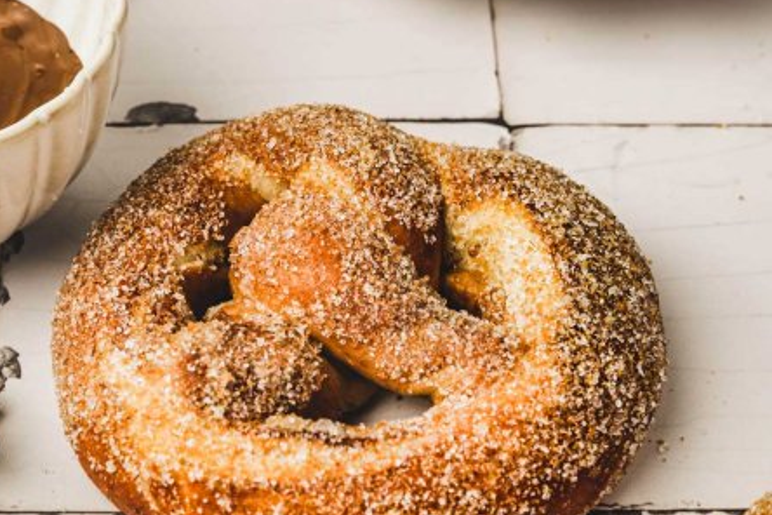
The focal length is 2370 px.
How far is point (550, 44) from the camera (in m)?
0.580
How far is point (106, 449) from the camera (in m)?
0.479
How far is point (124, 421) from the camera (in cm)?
47.7
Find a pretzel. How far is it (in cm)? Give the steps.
Position in the image: (336, 326)
Edge pixels: (54, 347), (659, 362)
Span in the image = sqrt((659 - 54)^2 + (362 - 347)^2) = 605 px
True span ≈ 12.3 cm
Depth = focal length * true span / span in the image = 2370 * 12.3 / 605 = 48.2 cm
